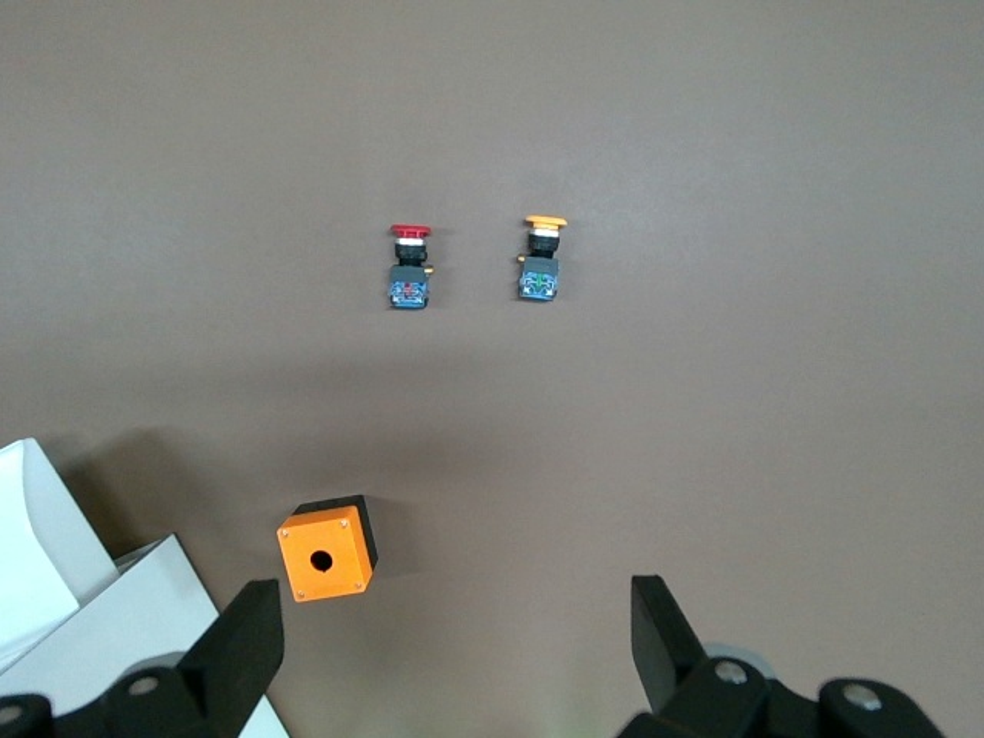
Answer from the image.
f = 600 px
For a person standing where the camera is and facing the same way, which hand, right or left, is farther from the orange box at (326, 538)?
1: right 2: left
1
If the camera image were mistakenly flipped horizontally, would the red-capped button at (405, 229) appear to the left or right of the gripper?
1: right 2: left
1
